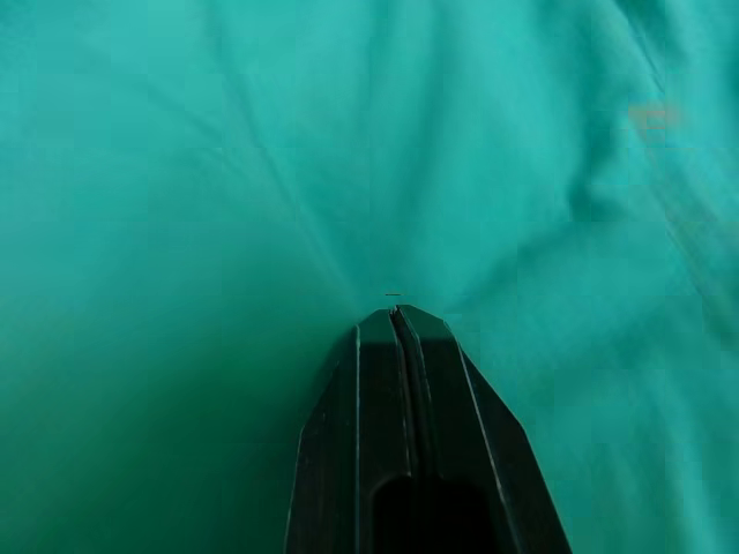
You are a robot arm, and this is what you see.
Taking 20 centimetres as the threshold, is the spot at pixel (489, 47) beyond it from the camera?
No
Taking 20 centimetres as the threshold, is the spot at pixel (453, 171) beyond it from the camera?
No
Taking 20 centimetres as the threshold, is the spot at pixel (609, 291) beyond it from the camera?
No
Taking 8 centimetres as the threshold, is the spot at pixel (647, 201) beyond it from the camera?
Yes
Taking 5 centimetres as the threshold, is the spot at pixel (654, 381) beyond it from the camera?
Yes
Taking 8 centimetres as the threshold, is the spot at pixel (316, 170) beyond it from the camera?
Yes
Checking: how far is the spot at pixel (438, 390) from the spot at pixel (654, 381) in centimetres?
Around 5.7 centimetres
Give me the range from the camera to the spot at pixel (438, 390). (in centimetres)
Around 6.5 centimetres
